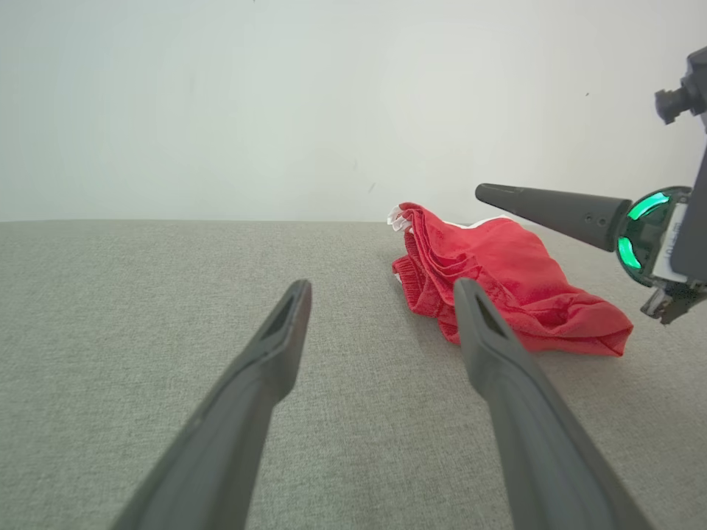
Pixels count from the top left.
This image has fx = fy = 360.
the spot at pixel (559, 181) camera distance - 65.8 cm
direct distance the spot at pixel (16, 367)–the spot at pixel (135, 110) - 39.1 cm
camera depth of the spot at pixel (11, 216) - 51.4 cm
measured depth of the spot at pixel (686, 436) - 20.6 cm
measured depth of the spot at pixel (16, 367) - 20.8 cm
